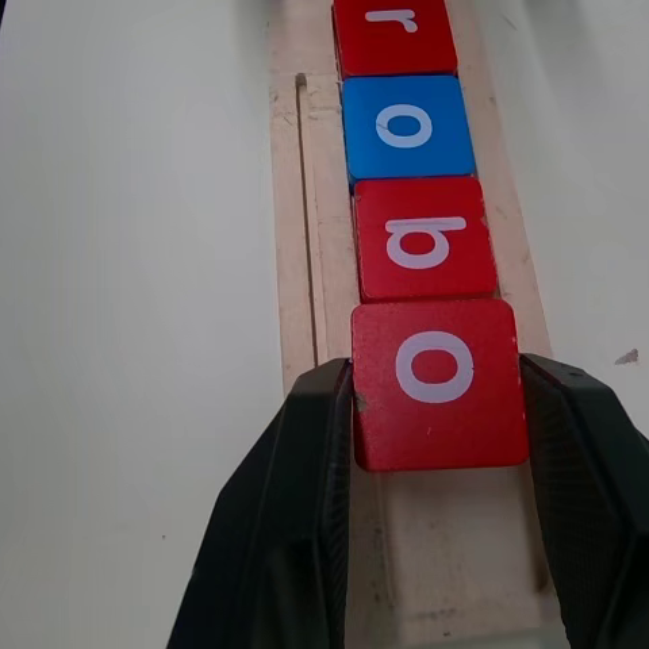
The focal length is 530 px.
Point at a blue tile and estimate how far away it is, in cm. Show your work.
Location: (392, 142)
Edge pixels: (346, 130), (467, 122)
Apparent size = √((467 - 346)² + (130 - 122)²) = 121 px
Real size ≈ 3.0 cm
Depth = focal length · real size / apparent size = 530 · 3.0 / 121 = 13.1 cm
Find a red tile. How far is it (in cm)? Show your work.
Location: (434, 364)
Edge pixels: (436, 301), (442, 469)
Apparent size = √((442 - 436)² + (469 - 301)²) = 168 px
Real size ≈ 3.1 cm
Depth = focal length · real size / apparent size = 530 · 3.1 / 168 = 9.8 cm
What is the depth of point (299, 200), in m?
0.129
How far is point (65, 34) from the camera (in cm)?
15.0
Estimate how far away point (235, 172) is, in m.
0.137
